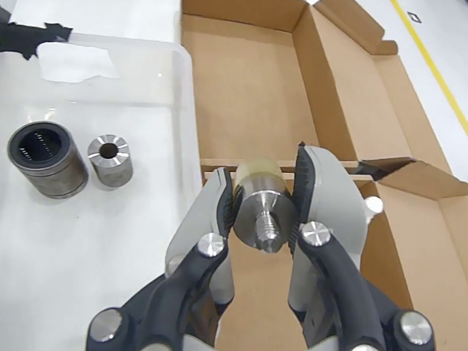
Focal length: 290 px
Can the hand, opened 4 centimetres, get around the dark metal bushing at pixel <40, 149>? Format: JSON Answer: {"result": false}
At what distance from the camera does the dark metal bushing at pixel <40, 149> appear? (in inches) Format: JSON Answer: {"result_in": 10.9}
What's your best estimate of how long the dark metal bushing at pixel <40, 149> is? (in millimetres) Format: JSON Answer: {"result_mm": 80}
